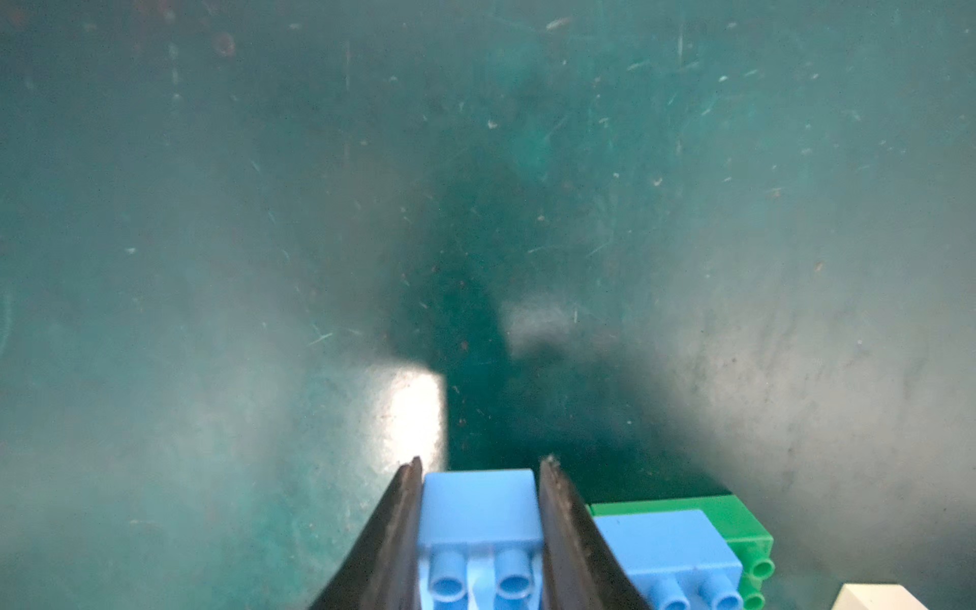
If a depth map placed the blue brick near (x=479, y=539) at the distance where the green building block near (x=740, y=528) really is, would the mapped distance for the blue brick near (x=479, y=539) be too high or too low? Too high.
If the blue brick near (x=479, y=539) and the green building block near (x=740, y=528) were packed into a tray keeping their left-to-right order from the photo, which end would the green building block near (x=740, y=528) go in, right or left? Right.
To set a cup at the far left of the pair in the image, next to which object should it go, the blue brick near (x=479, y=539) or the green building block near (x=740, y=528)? The blue brick.
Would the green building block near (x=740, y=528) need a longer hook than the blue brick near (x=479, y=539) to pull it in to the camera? Yes.
